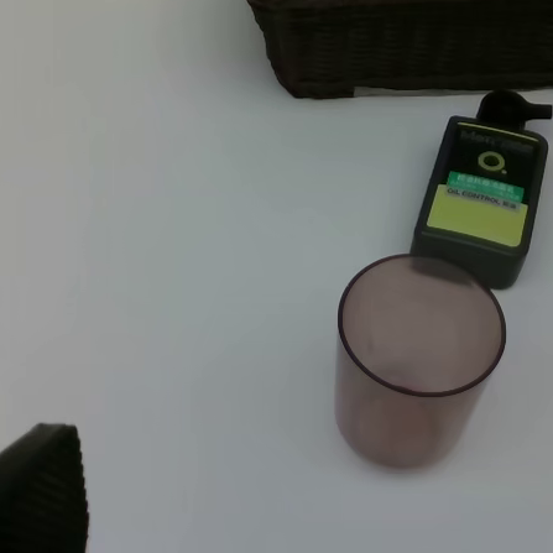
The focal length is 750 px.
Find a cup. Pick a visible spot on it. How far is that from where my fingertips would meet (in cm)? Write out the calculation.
Where the fingertips would meet: at (330, 444), depth ≈ 12.4 cm
Cup: at (422, 327), depth ≈ 36.1 cm
Ahead = object depth − fingertip depth = 36.1 − 12.4 = 23.7 cm
Right of the fingertips ≈ 5.1 cm
Down from the fingertips ≈ 0.1 cm
Total distance = √(ahead² + right² + down²) = √(23.7² + 5.1² + 0.1²) = 24.2 cm
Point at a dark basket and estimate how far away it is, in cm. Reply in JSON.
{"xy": [348, 24], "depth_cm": 47.4}
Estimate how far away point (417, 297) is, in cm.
34.5
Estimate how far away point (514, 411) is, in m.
0.40
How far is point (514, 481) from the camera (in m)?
0.38
